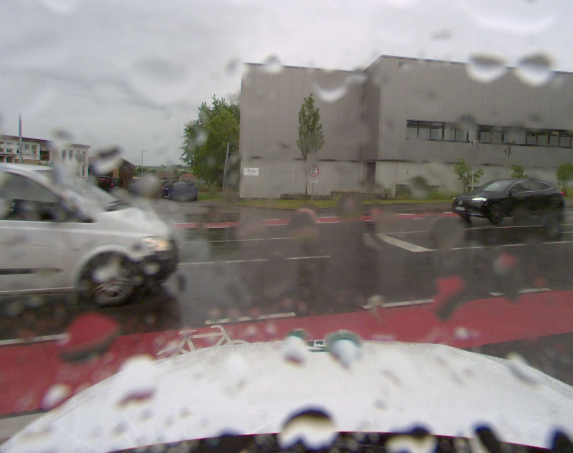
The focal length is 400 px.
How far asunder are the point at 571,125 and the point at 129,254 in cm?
3488

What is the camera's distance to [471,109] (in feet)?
93.0

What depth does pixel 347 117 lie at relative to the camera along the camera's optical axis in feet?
107

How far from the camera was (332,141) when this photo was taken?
108 ft

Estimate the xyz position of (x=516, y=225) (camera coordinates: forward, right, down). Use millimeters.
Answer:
(13815, 8297, -64)

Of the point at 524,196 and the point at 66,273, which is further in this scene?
the point at 524,196

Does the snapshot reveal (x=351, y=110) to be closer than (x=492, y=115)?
No

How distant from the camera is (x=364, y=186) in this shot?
32981 mm

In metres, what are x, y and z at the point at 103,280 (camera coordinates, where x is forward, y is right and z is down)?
(5.42, -2.30, 0.65)

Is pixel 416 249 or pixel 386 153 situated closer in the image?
pixel 416 249

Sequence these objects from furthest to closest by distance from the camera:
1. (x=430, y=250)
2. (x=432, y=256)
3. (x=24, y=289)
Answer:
(x=430, y=250) → (x=432, y=256) → (x=24, y=289)

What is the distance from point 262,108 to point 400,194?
1311cm

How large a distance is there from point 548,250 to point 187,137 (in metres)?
75.3

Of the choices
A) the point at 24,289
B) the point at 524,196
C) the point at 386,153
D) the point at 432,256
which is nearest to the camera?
the point at 24,289

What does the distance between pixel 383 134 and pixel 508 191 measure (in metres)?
15.0

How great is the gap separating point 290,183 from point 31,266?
28.5 m

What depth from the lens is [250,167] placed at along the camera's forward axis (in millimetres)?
32734

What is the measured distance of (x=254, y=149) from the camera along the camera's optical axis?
32393 mm

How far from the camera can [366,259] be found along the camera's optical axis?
813cm

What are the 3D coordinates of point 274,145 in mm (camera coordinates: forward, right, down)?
(32474, -844, -6598)

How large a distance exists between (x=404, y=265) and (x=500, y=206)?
859 cm

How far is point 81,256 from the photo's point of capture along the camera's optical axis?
532 centimetres

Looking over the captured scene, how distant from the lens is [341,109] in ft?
107
